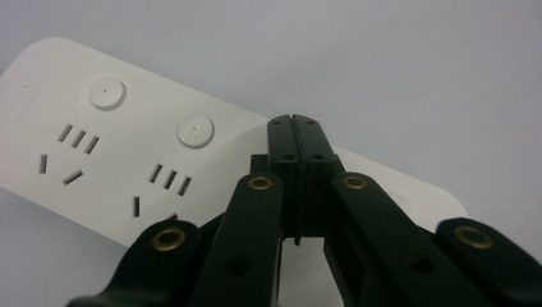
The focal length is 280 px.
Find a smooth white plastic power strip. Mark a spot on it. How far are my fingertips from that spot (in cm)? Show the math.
Where the fingertips would meet: pixel (283, 141), depth: about 10.8 cm
Smooth white plastic power strip: pixel (127, 150), depth: about 11.3 cm
Forward = object depth - fingertip depth = 11.3 - 10.8 = 0.5 cm
Right of the fingertips: about -6.3 cm
Down from the fingertips: about 0.3 cm
Distance = sqrt(forward^2 + right^2 + down^2) = sqrt(0.5^2 + (-6.3)^2 + 0.3^2) = 6.3 cm
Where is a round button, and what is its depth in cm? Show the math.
Pixel: (108, 90)
Opposite edges: (88, 94), (124, 94)
Size in pixels = 124 - 88 = 36 px
Physical size: about 1.5 cm
Distance from the camera = focal length * physical size / size in pixels = 280 * 1.5 / 36 = 11.7 cm
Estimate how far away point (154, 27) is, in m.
0.170
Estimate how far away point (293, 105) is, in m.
0.156
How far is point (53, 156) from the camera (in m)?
0.111
